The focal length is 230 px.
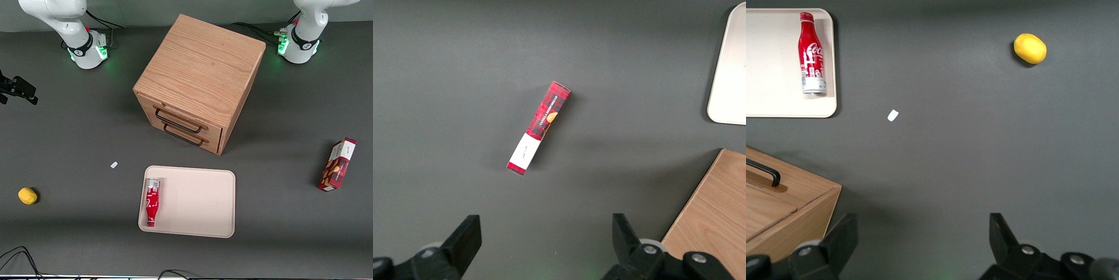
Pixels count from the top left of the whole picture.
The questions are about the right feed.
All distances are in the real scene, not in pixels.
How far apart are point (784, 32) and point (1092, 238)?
0.979 metres

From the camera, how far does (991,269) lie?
0.252 ft

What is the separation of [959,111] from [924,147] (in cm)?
12.9

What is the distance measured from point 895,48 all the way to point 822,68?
0.623 ft

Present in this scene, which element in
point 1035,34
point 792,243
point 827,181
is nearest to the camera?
point 792,243

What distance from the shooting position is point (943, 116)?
58.0 centimetres

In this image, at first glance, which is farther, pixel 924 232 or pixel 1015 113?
pixel 924 232

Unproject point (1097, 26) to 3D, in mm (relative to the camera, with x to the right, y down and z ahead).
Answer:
(399, -278, 546)

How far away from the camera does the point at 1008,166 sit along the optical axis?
0.591 m

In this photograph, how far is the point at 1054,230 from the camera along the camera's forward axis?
608mm

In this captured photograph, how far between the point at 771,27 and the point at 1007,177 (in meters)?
0.715

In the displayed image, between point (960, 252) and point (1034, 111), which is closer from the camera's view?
point (1034, 111)

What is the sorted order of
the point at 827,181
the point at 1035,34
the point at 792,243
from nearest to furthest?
the point at 792,243 → the point at 1035,34 → the point at 827,181

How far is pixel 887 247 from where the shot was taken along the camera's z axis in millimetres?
626

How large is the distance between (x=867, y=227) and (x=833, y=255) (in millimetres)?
561

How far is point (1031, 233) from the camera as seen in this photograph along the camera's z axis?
61.1 centimetres

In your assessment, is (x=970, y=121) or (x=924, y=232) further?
(x=924, y=232)

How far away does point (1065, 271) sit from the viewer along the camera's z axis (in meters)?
0.087

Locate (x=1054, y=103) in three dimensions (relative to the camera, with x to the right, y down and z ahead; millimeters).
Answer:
(303, -94, 570)

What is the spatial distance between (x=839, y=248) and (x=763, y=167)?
19.74 inches

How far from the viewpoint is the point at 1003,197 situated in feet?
1.971

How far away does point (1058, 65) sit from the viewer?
1.834ft

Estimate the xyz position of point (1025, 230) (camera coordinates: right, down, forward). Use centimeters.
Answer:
(24.7, 24.7, 61.0)
